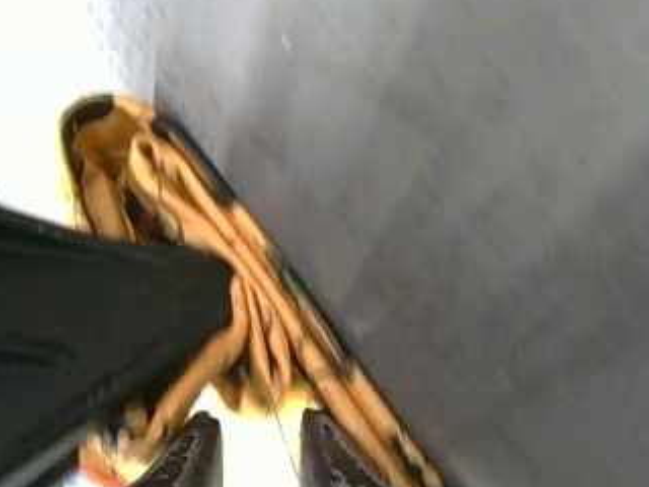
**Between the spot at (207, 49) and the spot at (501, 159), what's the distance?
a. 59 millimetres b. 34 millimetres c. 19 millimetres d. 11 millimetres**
a

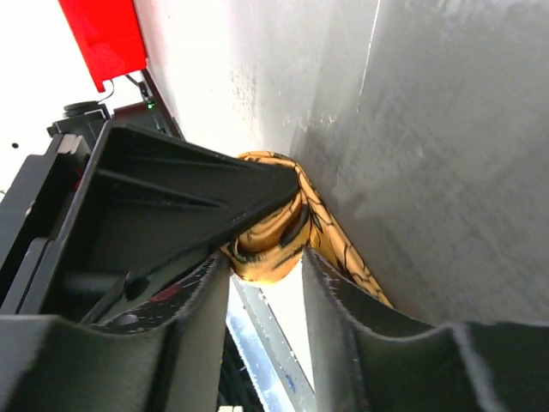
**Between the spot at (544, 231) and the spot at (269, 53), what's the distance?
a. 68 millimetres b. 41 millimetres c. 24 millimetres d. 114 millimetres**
d

